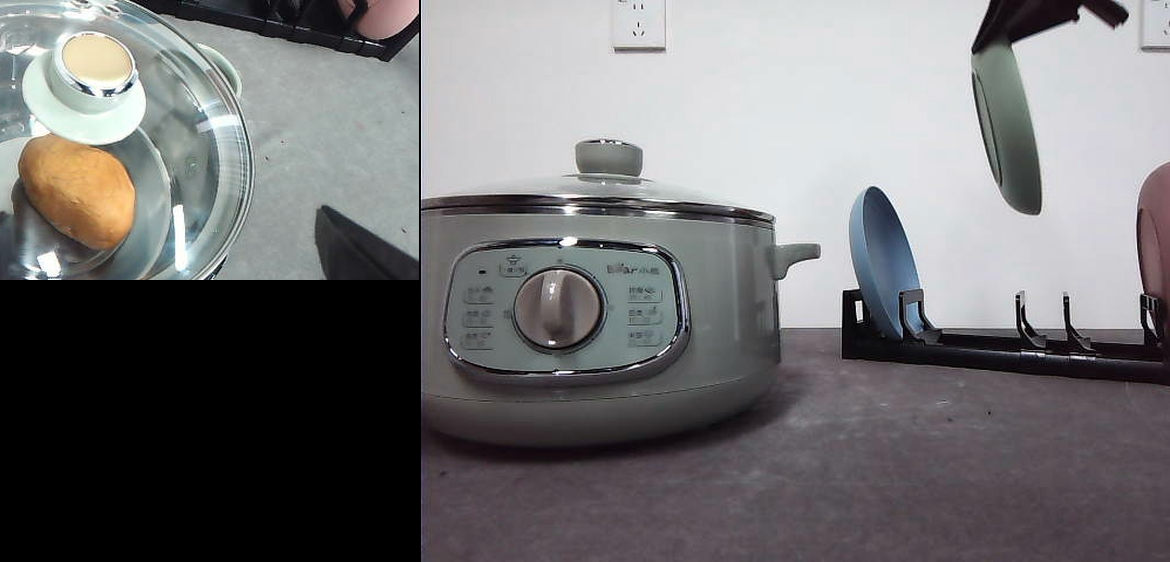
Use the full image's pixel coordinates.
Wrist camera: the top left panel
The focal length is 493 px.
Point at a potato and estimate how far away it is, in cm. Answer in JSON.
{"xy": [79, 191], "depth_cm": 32.5}
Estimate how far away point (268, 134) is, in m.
0.562
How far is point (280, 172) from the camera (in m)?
0.534
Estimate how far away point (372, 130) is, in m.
0.631
